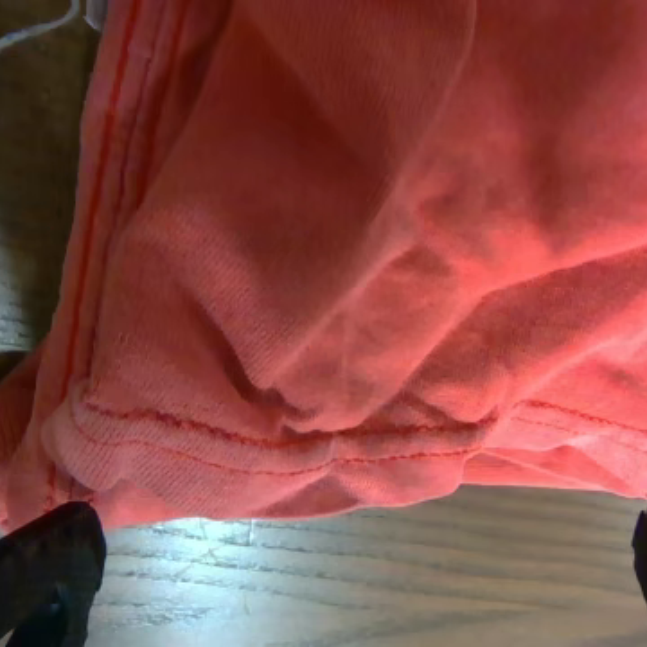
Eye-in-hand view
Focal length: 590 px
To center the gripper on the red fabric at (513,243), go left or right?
Relative to the gripper, the red fabric at (513,243) is on the right.
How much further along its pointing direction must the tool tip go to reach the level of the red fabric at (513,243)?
The approach depth from the fingertips to the red fabric at (513,243) is about 4.7 cm.
